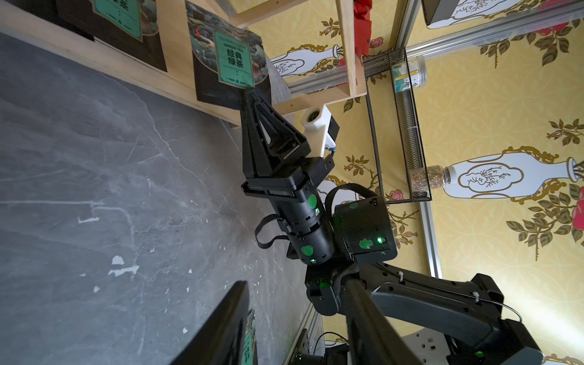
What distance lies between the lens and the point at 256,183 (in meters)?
0.215

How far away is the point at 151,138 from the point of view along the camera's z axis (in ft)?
0.709

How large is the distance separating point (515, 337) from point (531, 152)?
639mm

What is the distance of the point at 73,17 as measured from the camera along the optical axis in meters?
0.144

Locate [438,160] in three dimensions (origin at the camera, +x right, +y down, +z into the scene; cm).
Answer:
(48.7, -5.1, 68.2)

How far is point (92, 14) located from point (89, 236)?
159mm

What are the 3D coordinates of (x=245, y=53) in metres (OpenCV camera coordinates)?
(-0.048, -0.116, 0.205)

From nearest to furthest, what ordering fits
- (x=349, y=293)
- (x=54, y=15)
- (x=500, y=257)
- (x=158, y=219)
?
(x=349, y=293)
(x=54, y=15)
(x=158, y=219)
(x=500, y=257)

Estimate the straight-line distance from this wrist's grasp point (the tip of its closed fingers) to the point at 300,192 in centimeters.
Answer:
9.7

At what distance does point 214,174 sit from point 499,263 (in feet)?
2.777

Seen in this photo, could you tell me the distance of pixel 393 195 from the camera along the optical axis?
0.712 metres

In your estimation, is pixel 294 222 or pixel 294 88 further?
pixel 294 88

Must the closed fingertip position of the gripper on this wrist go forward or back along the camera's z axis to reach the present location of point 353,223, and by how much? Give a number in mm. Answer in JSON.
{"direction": "forward", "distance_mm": 136}

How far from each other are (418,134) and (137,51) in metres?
0.693

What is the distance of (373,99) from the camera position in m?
0.750

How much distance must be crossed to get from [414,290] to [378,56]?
0.710 meters

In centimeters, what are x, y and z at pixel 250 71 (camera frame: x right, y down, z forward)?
(-4.4, -10.1, 20.9)

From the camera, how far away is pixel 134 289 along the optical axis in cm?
18.1

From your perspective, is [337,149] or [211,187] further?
[337,149]

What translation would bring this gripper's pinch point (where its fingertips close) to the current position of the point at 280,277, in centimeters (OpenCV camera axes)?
(-3.1, 16.7, 37.5)

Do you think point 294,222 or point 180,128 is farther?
point 180,128

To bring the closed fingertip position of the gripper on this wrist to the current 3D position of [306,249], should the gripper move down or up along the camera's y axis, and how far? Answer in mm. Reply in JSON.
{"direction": "down", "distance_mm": 31}

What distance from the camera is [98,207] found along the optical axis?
0.164 metres

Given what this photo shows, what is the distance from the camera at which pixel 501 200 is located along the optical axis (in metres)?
0.627

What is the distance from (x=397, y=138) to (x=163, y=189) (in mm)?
722

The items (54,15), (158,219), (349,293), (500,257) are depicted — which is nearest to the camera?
(349,293)

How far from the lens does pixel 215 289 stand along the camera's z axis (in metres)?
0.273
